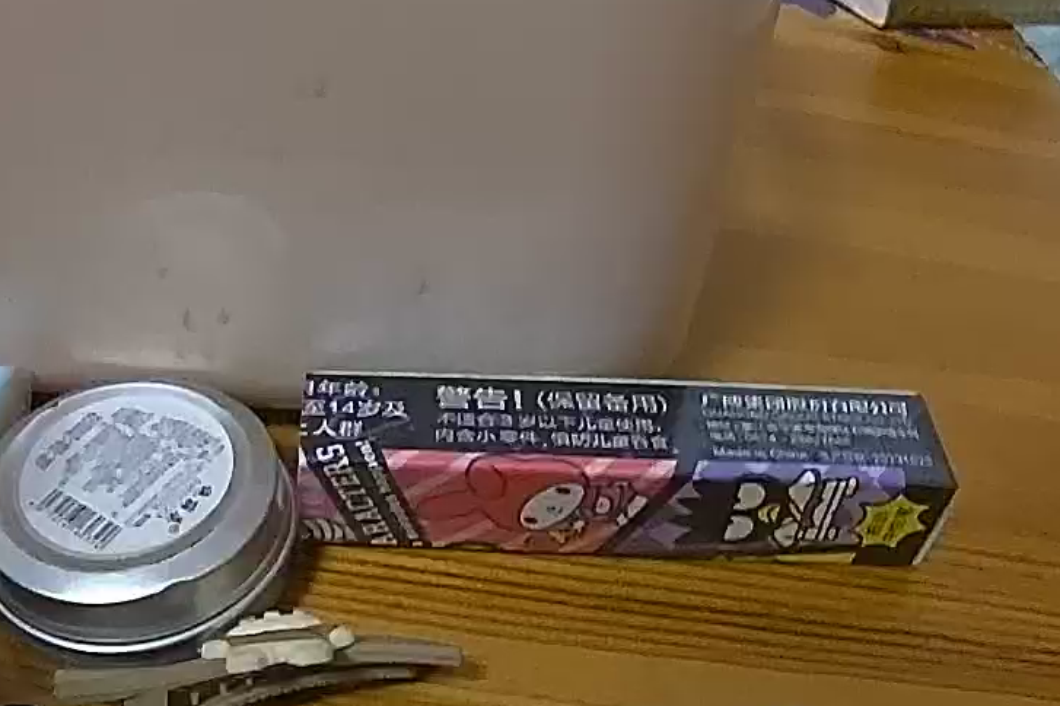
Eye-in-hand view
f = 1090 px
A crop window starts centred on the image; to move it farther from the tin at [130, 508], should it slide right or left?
Right.
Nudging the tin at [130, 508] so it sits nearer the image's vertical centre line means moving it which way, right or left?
Right.
